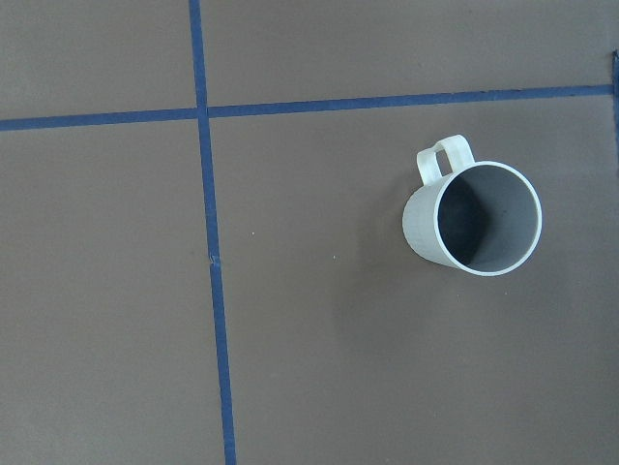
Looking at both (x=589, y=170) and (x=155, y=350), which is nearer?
(x=155, y=350)

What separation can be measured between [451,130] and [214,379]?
0.32 meters

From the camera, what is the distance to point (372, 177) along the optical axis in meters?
0.42

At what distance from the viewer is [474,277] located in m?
0.43

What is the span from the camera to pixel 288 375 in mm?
415

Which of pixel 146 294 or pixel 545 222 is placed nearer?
pixel 146 294

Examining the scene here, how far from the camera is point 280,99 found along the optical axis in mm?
414

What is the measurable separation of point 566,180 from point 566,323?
0.14 metres

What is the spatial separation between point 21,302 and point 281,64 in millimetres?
317

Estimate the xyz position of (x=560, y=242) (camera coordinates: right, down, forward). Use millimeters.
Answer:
(241, 7, 433)

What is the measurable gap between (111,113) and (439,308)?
35.0 centimetres

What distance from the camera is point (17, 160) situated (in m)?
0.40

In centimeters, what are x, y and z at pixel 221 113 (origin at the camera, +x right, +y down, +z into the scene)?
(-8.0, -11.1, 41.1)

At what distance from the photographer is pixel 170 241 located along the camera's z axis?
1.337 feet

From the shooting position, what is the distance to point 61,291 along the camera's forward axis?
0.40 m

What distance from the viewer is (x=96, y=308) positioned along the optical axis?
40.3 centimetres

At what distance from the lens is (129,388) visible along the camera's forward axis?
1.328 feet

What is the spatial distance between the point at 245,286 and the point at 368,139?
7.02 inches

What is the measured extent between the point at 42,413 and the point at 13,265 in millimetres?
134

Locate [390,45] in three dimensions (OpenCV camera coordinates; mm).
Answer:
(75, -178, 421)
